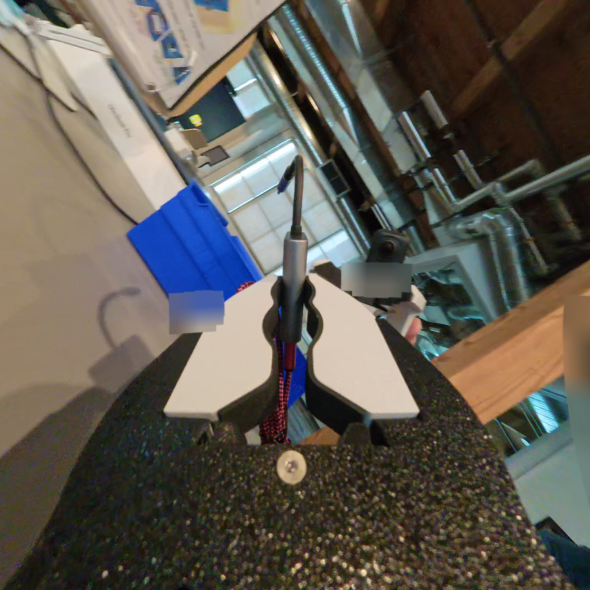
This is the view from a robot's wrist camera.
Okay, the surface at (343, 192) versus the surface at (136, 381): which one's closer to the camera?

The surface at (136, 381) sits closer.

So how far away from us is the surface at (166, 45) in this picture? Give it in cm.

The camera is 34.1 centimetres from the surface at (166, 45).

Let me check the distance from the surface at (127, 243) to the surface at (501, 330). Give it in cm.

About 107.2 centimetres.

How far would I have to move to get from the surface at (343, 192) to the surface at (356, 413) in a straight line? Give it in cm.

Looks like 494.9 centimetres.

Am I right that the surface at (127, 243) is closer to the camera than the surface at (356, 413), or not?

No.

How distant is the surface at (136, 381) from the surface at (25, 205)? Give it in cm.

Estimated: 19.9 centimetres.

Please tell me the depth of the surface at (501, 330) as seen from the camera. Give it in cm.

It's roughly 84.3 centimetres from the lens.

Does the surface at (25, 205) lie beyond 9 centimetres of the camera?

Yes.

